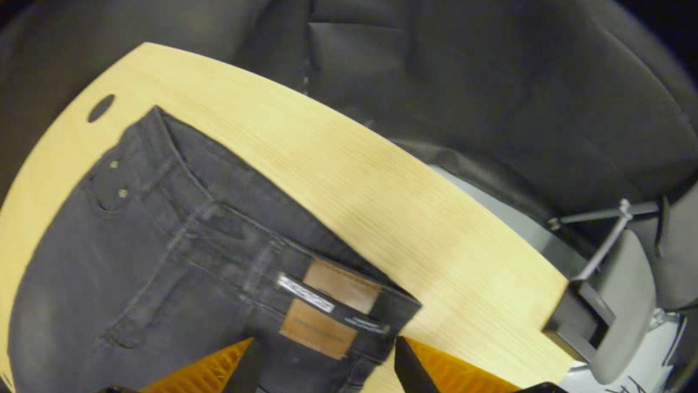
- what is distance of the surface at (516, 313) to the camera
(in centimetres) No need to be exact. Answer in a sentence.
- In this image, the depth of the surface at (516, 313) is roughly 15 centimetres.
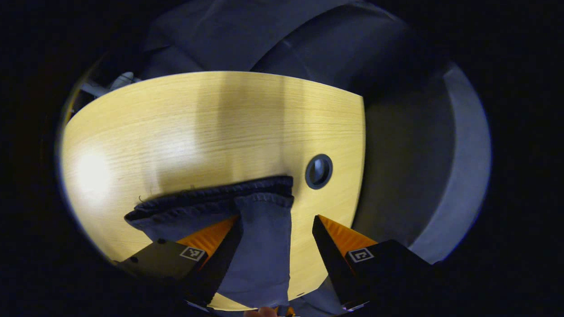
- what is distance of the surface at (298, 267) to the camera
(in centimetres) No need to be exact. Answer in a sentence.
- In this image, the depth of the surface at (298, 267) is roughly 23 centimetres.
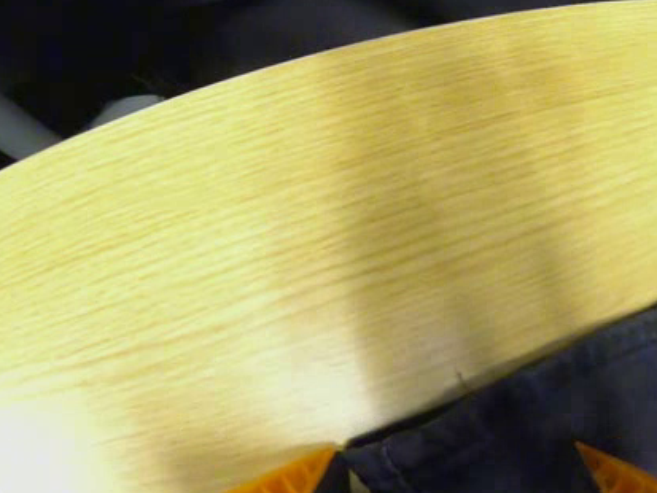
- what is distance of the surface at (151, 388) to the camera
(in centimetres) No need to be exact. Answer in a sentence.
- In this image, the depth of the surface at (151, 388) is roughly 16 centimetres.
